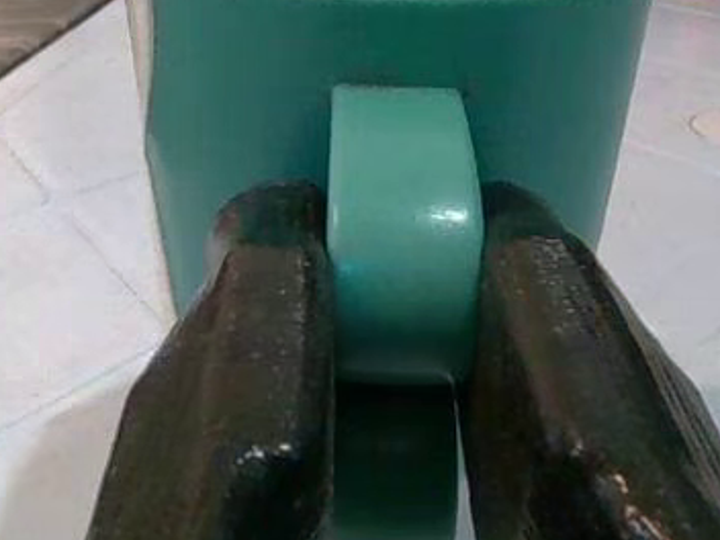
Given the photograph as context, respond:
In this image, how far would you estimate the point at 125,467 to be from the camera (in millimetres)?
62

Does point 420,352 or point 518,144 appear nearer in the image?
point 420,352

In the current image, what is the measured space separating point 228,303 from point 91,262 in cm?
22.0

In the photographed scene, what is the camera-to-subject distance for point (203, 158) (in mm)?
113

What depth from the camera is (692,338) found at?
240mm

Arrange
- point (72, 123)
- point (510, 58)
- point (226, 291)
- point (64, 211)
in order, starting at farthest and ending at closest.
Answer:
point (72, 123) → point (64, 211) → point (510, 58) → point (226, 291)

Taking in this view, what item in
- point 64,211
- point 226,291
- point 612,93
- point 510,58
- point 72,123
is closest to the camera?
point 226,291

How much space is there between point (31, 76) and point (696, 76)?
14.19 inches

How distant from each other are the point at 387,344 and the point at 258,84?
1.54 inches

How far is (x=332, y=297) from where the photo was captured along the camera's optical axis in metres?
0.074

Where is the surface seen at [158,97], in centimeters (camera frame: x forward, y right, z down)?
(11.6, -2.9, -2.5)

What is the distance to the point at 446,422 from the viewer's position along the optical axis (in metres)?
0.085

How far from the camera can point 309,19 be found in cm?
9.2

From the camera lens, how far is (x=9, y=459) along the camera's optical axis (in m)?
0.198

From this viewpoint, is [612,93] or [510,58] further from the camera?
[612,93]

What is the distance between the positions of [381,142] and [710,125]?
0.335 meters

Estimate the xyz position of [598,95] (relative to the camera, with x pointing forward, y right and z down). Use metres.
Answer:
(0.115, 0.033, -0.024)

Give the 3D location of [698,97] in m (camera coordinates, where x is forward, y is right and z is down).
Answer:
(0.408, 0.167, -0.086)

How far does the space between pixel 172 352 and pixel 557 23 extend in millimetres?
63

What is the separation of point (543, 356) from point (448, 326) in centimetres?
1.3

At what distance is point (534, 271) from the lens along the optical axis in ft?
0.238

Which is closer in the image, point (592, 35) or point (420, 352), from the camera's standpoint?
point (420, 352)

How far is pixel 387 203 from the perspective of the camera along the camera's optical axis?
78 millimetres
